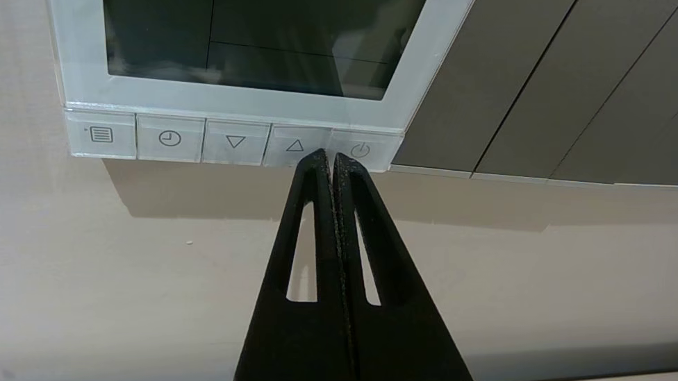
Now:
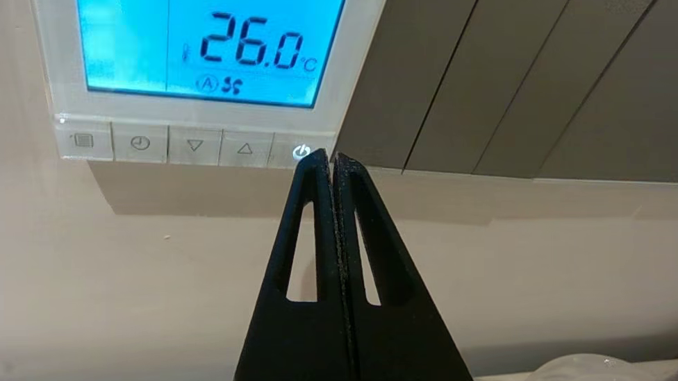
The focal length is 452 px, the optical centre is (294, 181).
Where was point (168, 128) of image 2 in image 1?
[205, 121]
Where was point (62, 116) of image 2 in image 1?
[76, 105]
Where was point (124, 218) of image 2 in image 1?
[143, 221]
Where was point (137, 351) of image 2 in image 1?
[150, 359]
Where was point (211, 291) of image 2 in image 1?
[235, 299]
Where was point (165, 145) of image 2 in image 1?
[200, 141]
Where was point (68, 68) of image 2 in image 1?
[85, 45]
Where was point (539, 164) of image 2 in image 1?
[624, 169]
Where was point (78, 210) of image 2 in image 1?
[90, 212]
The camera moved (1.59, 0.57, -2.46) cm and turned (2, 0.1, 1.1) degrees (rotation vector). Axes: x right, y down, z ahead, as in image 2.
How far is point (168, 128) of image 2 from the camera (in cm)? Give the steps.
Same point in image 1: (205, 121)
Lens distortion: small
Without the rotation = (205, 121) rotated by (-2, -0.1, -1.1) degrees = (204, 139)
Disparity in x = 204 − 168 = 36 px
Pixels from centre = 204 − 294 = -90 px
Depth = (focal length × move right − pixels from centre × move ahead) ÷ disparity = (452 × 1.59 − (-90) × (-2.46)) ÷ 36 = (718.68 − 221.4) ÷ 36 = 497.28 ÷ 36 = 13.8 cm
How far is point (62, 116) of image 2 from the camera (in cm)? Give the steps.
Same point in image 1: (76, 105)
Lens distortion: small
Without the rotation = (76, 105) rotated by (-2, -0.1, -1.1) degrees = (75, 125)
Disparity in x = 75 − 62 = 13 px
Pixels from centre = 75 − 294 = -219 px
Depth = (focal length × move right − pixels from centre × move ahead) ÷ disparity = (452 × 1.59 − (-219) × (-2.46)) ÷ 13 = (718.68 − 538.74) ÷ 13 = 179.94 ÷ 13 = 13.8 cm
